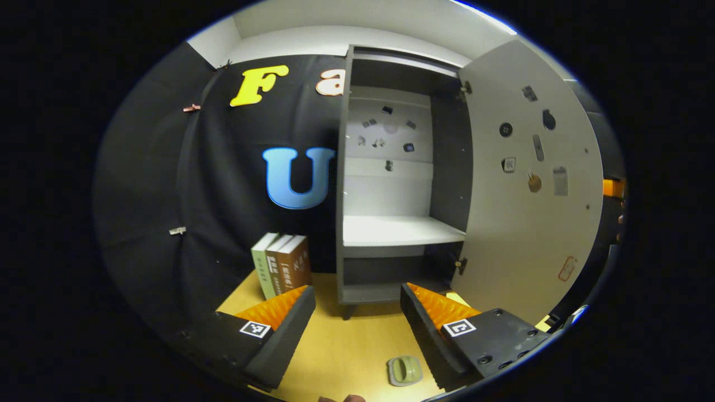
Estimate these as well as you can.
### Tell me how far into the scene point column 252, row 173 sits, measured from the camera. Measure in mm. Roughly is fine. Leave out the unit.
674

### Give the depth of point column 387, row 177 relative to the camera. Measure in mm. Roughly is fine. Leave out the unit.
666

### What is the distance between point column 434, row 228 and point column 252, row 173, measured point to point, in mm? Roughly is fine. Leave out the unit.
750

